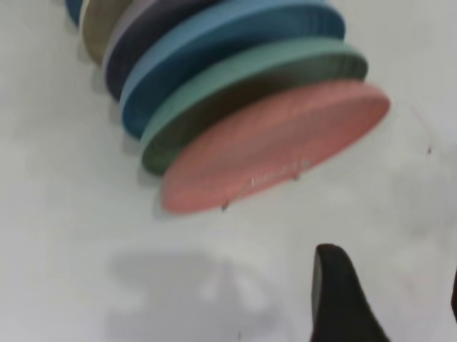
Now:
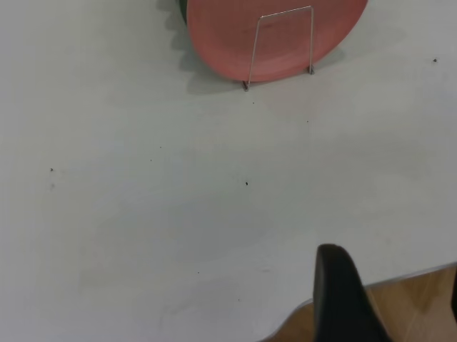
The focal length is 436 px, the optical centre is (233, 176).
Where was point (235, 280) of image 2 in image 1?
out of view
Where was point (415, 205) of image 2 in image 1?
out of view
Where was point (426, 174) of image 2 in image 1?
[421, 314]
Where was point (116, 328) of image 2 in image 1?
out of view
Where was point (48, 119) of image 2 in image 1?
out of view
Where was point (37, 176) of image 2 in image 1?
out of view
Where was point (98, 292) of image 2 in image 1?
out of view
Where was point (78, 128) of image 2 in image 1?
[22, 296]
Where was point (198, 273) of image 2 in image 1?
out of view
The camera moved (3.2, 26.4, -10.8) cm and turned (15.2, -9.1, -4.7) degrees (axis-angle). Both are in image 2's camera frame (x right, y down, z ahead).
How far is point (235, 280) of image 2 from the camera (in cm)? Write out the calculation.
Match in image 1: out of view, so can't triangulate
Estimated depth ~ 41.7 cm
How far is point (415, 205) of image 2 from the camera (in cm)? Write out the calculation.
Match in image 1: out of view, so can't triangulate
Estimated depth ~ 44.5 cm
